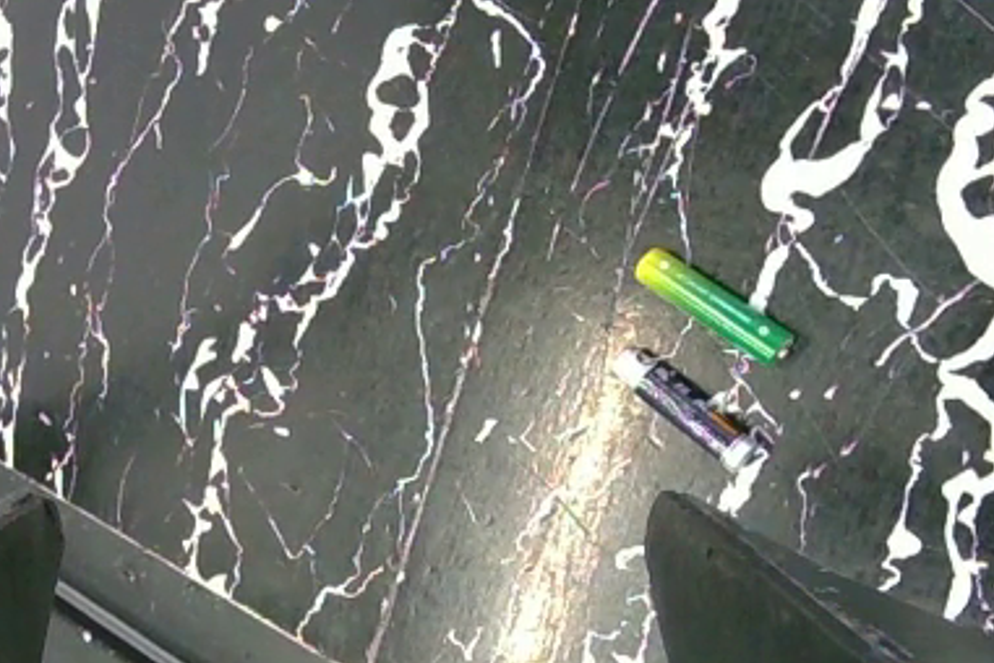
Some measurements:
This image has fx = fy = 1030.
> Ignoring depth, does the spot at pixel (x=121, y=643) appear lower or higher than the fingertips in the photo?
The spot at pixel (x=121, y=643) is lower in the photo.
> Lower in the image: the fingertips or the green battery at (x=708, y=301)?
The fingertips are lower in the image.
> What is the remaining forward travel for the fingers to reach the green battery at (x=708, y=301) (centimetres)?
Still 10 centimetres.
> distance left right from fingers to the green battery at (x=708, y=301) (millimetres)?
My estimate is 89 millimetres to the right.
